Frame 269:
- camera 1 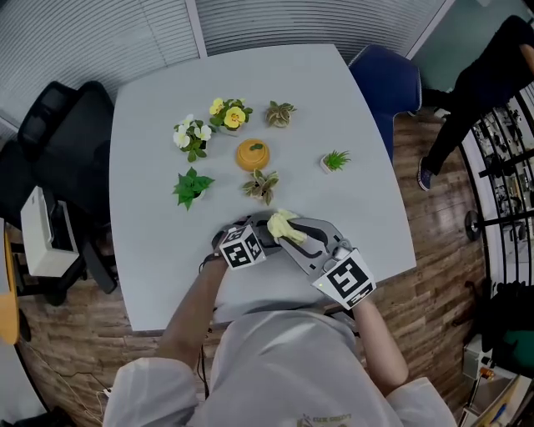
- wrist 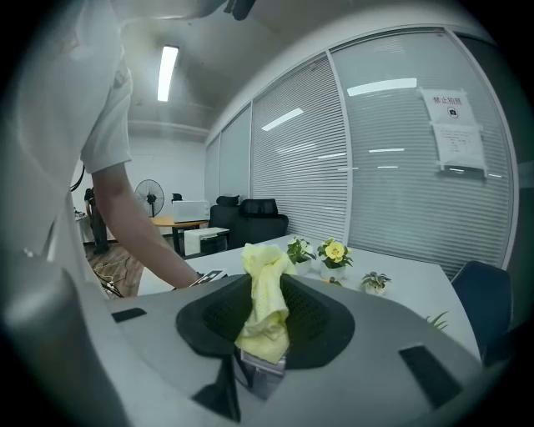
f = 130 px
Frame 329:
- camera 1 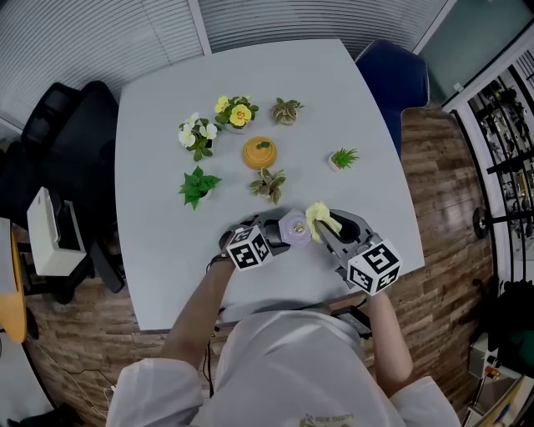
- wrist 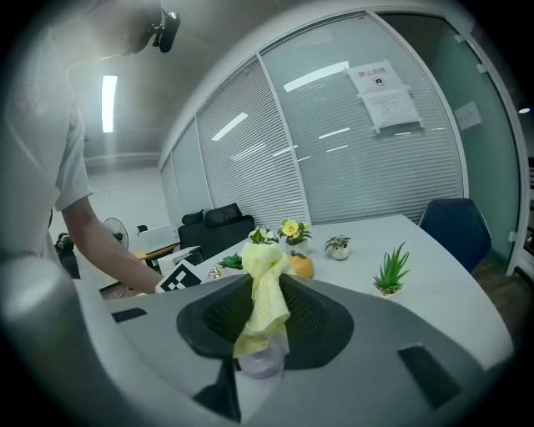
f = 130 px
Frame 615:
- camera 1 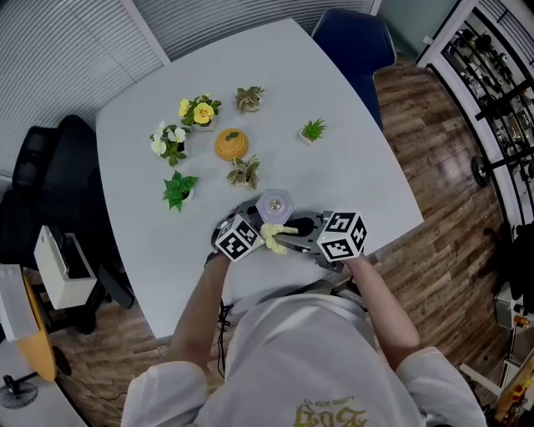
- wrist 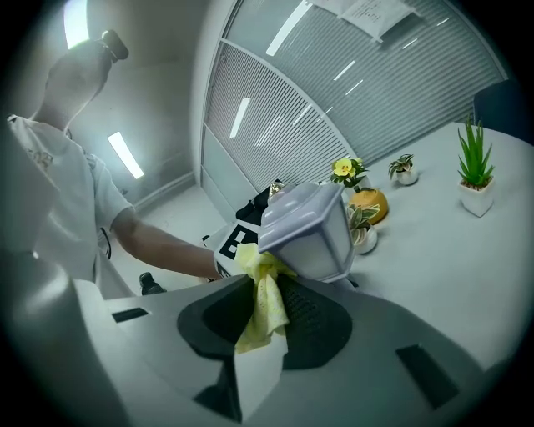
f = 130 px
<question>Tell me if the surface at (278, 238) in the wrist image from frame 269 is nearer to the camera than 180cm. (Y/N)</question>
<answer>Y</answer>
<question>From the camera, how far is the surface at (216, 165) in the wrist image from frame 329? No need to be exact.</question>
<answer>Measured from the camera, the surface at (216, 165) in the wrist image from frame 329 is 130cm away.</answer>
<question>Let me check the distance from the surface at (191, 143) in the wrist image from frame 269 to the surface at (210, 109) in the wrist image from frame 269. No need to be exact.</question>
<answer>Straight-line distance, the surface at (191, 143) in the wrist image from frame 269 to the surface at (210, 109) in the wrist image from frame 269: 105cm.</answer>
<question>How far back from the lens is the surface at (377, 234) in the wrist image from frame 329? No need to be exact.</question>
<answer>From where the picture was taken, the surface at (377, 234) in the wrist image from frame 329 is about 42cm away.</answer>
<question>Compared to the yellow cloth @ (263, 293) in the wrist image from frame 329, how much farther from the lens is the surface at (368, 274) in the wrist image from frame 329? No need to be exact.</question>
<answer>From the camera, the surface at (368, 274) in the wrist image from frame 329 is more distant than the yellow cloth @ (263, 293) in the wrist image from frame 329 by 16cm.</answer>
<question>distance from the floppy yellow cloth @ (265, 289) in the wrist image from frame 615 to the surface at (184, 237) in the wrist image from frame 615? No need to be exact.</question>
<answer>Between the floppy yellow cloth @ (265, 289) in the wrist image from frame 615 and the surface at (184, 237) in the wrist image from frame 615, the distance is 353cm.</answer>
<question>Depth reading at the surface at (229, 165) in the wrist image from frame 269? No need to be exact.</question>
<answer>Along the camera's viewing axis, the surface at (229, 165) in the wrist image from frame 269 is 194cm out.</answer>
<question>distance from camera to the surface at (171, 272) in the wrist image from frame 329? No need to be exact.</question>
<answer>From where the picture was taken, the surface at (171, 272) in the wrist image from frame 329 is about 15cm away.</answer>
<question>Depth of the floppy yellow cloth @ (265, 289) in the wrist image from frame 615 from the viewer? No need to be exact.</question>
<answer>From the lens, the floppy yellow cloth @ (265, 289) in the wrist image from frame 615 is about 9cm away.</answer>
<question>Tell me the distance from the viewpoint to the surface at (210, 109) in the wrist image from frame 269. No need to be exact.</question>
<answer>The distance from the camera to the surface at (210, 109) in the wrist image from frame 269 is 219cm.</answer>
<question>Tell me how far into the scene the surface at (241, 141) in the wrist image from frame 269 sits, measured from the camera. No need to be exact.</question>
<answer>The image puts the surface at (241, 141) in the wrist image from frame 269 at a depth of 165cm.</answer>
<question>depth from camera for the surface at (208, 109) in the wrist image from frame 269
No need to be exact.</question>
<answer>The distance from the camera to the surface at (208, 109) in the wrist image from frame 269 is 218cm.</answer>
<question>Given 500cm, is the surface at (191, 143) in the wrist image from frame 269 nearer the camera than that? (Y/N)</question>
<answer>Y</answer>
